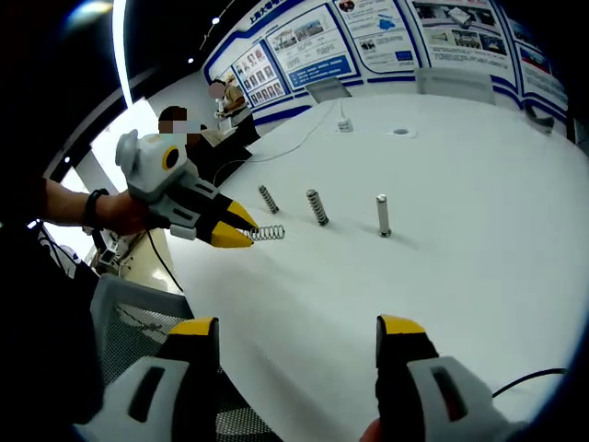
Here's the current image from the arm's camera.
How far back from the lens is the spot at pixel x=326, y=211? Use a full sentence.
The estimated depth of the spot at pixel x=326, y=211 from the camera is 12.0 inches.
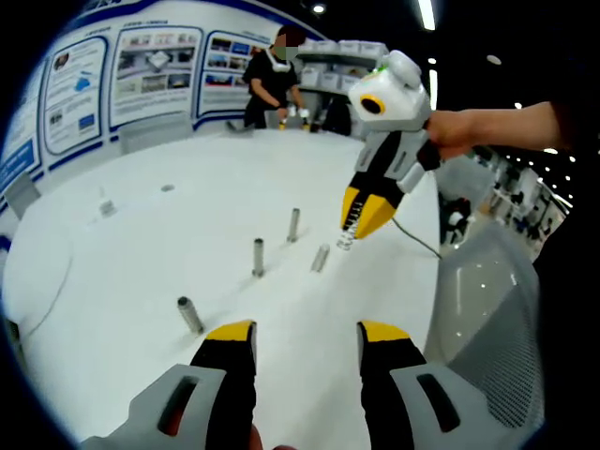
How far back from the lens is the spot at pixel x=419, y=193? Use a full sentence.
The estimated depth of the spot at pixel x=419, y=193 from the camera is 27.8 inches.
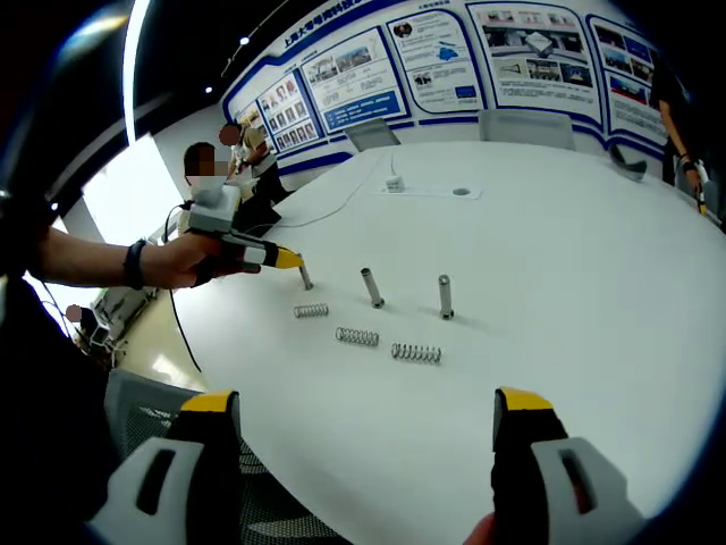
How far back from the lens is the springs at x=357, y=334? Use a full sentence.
The estimated depth of the springs at x=357, y=334 from the camera is 11.1 inches.
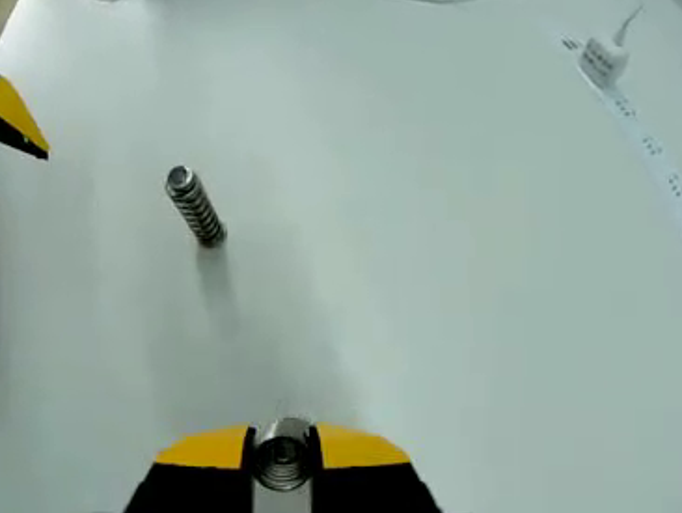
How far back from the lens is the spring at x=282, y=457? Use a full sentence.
The estimated depth of the spring at x=282, y=457 from the camera is 3.9 inches.
